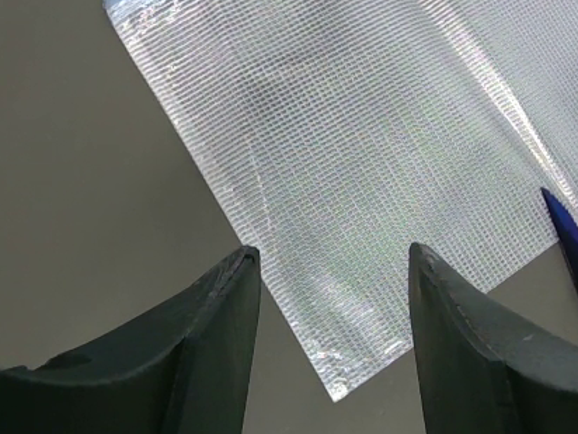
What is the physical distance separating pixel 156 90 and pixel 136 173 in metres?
0.044

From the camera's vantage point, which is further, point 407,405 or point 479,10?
point 479,10

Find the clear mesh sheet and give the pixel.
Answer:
(406,89)

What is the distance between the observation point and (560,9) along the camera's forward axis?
1.077 feet

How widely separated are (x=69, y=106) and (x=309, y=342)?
16.9 cm

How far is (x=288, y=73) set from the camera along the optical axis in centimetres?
29.6

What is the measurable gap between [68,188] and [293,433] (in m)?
0.164

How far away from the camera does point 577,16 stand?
0.330 metres

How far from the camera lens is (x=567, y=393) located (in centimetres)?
4.6

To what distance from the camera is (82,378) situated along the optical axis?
2.53 inches

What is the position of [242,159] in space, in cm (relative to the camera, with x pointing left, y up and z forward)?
(2.4, 3.0, 28.8)

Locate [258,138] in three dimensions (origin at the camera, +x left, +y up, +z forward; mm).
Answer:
(16, 42, 290)

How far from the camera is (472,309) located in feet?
0.316

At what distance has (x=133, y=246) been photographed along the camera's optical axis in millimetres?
276

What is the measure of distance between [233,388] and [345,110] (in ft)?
0.686

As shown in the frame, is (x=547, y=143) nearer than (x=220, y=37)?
No

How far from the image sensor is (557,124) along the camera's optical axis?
319 mm

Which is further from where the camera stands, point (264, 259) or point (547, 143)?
point (547, 143)
